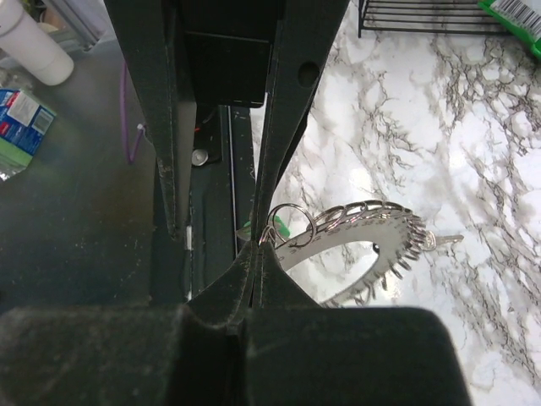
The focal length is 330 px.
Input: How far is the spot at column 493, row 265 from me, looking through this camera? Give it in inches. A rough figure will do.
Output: The spot at column 493, row 265 sits about 15 inches away.
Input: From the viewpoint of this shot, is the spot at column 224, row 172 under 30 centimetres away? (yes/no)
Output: no
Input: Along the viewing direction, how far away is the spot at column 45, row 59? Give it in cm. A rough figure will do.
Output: Close to 63 centimetres.
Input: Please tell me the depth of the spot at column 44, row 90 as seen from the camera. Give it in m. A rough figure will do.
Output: Close to 0.67 metres.
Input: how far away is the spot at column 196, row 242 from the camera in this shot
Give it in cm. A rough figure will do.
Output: The camera is 47 centimetres from the spot at column 196, row 242.
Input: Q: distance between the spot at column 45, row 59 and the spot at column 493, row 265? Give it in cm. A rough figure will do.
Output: 81 centimetres or so.
